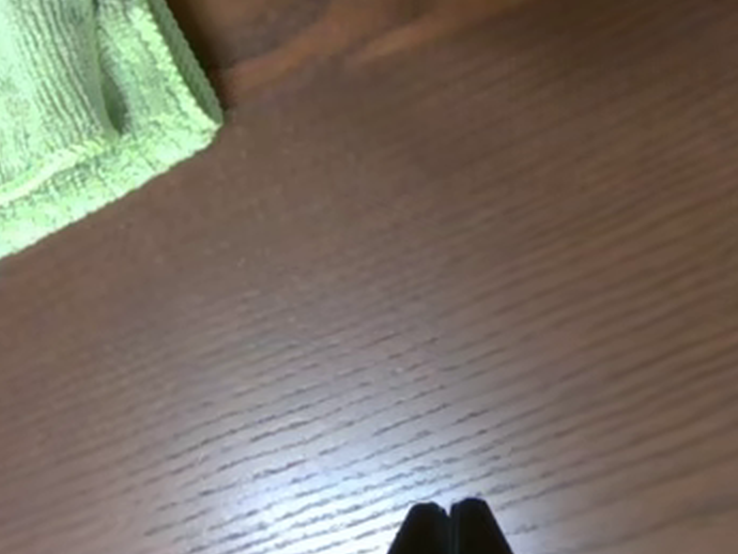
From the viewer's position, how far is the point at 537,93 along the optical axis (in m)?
0.192

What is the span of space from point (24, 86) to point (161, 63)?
0.115ft

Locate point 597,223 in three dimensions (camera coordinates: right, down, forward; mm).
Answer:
(66, -15, 195)

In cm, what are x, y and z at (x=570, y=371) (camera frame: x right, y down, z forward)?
(6.1, 2.8, 20.3)

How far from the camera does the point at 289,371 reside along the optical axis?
215 mm

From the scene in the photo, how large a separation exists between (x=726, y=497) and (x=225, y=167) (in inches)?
7.14

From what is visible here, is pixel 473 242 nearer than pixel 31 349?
Yes

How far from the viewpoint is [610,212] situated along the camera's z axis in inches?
7.63

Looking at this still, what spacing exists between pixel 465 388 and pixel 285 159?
0.086 m

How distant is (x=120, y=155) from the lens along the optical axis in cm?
19.4

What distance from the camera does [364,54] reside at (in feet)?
0.647

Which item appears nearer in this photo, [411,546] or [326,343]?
[411,546]

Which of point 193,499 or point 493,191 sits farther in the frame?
point 193,499

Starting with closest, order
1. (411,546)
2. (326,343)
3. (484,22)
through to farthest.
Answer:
(411,546) → (484,22) → (326,343)

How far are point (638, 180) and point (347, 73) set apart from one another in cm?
8.8

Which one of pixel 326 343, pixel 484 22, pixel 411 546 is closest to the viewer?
pixel 411 546

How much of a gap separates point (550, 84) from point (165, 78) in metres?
0.103

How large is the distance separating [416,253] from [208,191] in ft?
0.208

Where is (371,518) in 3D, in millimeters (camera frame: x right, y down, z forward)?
(1, 77, 219)

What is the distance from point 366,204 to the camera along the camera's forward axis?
0.204 metres

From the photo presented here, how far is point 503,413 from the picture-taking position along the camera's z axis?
0.208 meters

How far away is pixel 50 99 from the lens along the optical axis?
18.5 cm

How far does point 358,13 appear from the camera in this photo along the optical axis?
0.196m
